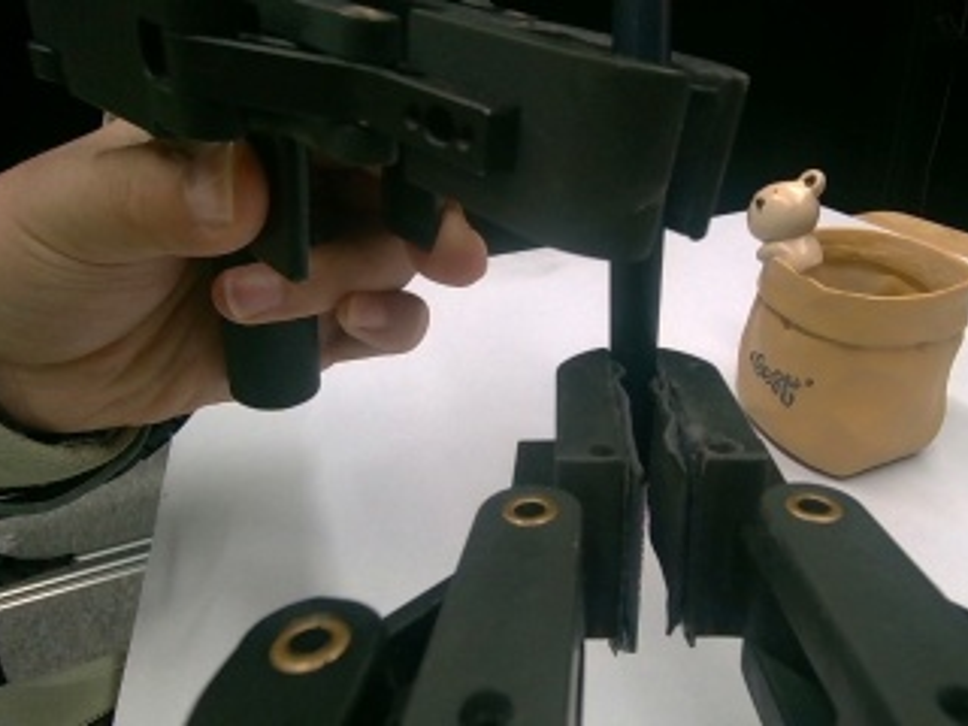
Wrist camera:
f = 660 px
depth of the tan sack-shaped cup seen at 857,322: 22.3 cm
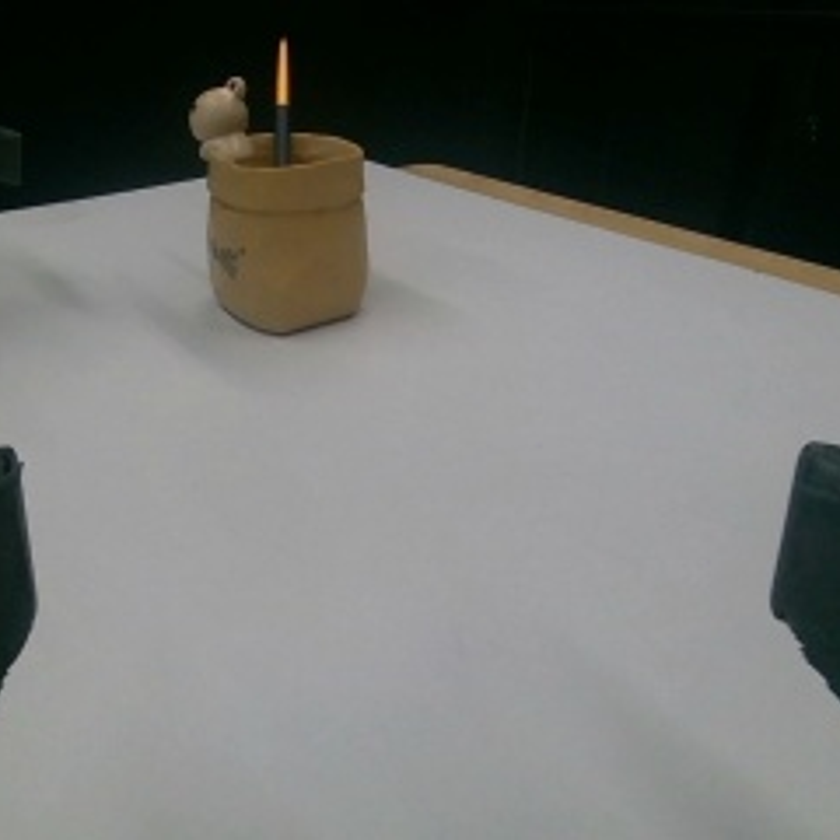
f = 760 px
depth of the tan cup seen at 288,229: 33.2 cm
